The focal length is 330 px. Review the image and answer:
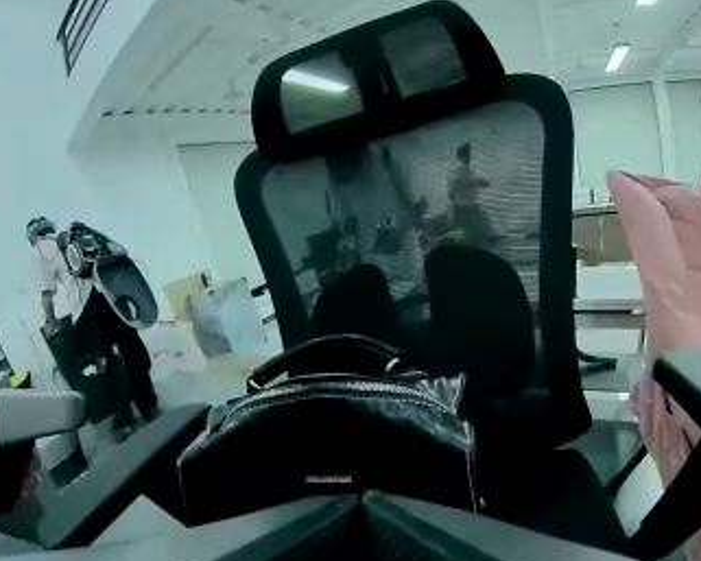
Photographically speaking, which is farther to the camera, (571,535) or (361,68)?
(361,68)

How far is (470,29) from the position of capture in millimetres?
374

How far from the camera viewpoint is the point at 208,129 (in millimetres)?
3527

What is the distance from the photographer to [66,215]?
244.4 cm

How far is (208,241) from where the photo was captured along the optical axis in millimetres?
3538

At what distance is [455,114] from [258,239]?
0.357 m

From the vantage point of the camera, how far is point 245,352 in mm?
3211

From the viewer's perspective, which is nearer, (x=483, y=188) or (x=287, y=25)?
(x=483, y=188)

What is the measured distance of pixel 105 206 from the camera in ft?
8.857

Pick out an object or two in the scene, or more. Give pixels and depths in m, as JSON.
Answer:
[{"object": "chair", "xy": [426, 186], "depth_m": 0.459}, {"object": "bag", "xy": [330, 437], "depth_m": 0.209}]

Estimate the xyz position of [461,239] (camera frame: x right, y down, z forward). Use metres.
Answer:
(0.151, -0.059, 0.440)

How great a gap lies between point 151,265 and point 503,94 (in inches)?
134.02

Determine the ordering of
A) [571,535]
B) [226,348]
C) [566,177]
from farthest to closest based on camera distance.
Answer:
[226,348] > [566,177] > [571,535]

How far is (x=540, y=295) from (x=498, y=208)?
13.1cm

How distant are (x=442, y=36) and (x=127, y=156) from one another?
137.08 inches

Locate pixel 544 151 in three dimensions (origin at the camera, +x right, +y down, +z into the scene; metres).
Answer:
(0.261, -0.182, 0.403)

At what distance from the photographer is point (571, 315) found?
390mm

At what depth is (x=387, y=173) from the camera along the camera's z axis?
0.477 metres
